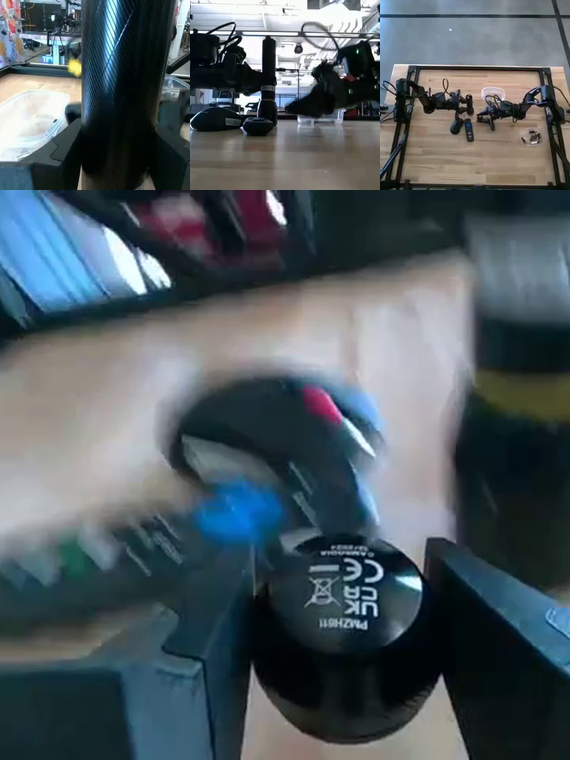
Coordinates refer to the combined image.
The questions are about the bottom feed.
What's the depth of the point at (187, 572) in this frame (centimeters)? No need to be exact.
15 centimeters
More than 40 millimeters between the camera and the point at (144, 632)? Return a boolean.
true
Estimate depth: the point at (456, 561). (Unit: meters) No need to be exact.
0.09 meters
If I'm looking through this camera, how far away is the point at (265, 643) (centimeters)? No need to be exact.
9 centimeters
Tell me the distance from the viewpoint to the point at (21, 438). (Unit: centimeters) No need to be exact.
32 centimeters
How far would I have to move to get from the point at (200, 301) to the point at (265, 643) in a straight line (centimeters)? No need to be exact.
47 centimeters
